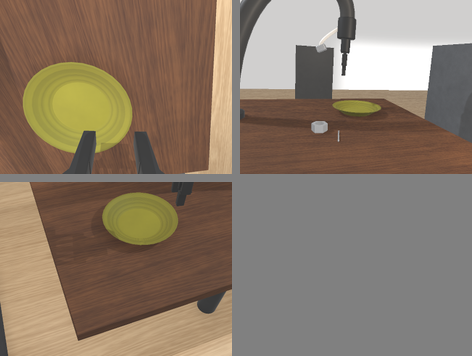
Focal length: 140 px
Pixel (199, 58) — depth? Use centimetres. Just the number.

22.1

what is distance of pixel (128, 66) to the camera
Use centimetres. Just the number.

22.8

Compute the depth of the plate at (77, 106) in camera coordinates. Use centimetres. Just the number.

25.7

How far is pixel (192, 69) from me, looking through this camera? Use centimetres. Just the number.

22.8

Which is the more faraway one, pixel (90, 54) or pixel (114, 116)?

pixel (114, 116)

